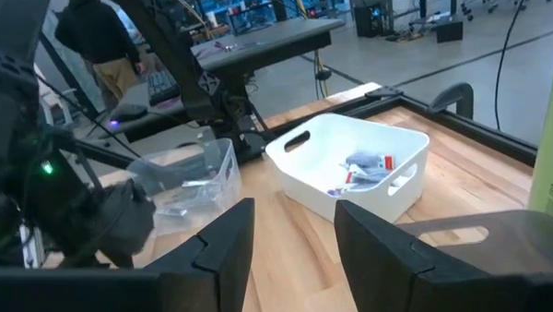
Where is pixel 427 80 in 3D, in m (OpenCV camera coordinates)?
(1.445, -0.720, 2.878)

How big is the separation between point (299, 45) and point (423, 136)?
0.629 meters

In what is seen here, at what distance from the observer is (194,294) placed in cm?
4.8

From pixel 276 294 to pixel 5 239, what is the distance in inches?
10.14

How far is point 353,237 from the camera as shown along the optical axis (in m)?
0.086

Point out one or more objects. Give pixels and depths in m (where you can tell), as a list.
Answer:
- person (95, 32)
- white bin (348, 166): 0.462 m

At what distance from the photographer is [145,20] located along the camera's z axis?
0.419 meters

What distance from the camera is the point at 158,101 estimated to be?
0.920m

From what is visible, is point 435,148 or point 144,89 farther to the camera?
point 144,89

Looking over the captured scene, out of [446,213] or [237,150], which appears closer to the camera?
[446,213]

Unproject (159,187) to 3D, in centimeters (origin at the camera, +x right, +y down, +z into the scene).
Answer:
(-22.3, 6.1, 56.8)

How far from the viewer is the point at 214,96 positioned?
51.8cm

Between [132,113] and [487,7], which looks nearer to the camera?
[132,113]

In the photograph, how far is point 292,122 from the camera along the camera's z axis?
2.216ft

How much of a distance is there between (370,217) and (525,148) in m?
0.439

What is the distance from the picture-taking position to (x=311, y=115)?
682 mm

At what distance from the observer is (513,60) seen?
2758 mm

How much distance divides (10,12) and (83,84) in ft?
12.225
